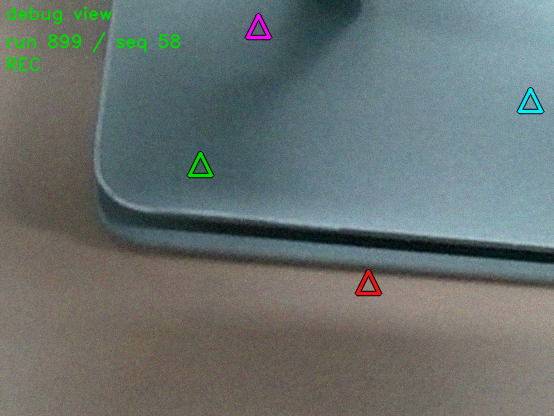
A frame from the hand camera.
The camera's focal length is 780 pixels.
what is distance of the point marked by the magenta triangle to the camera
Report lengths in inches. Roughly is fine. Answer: I'd say 6 in.
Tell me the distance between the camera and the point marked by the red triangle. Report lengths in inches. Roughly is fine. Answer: It's 6 in away.
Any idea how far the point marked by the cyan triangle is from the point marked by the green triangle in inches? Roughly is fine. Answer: It's about 3 in.
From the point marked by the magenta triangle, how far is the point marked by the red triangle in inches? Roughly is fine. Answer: I'd say 2 in.
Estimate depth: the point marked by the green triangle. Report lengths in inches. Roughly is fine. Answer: Its depth is about 6 in.
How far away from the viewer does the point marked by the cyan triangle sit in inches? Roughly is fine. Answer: It's about 6 in away.
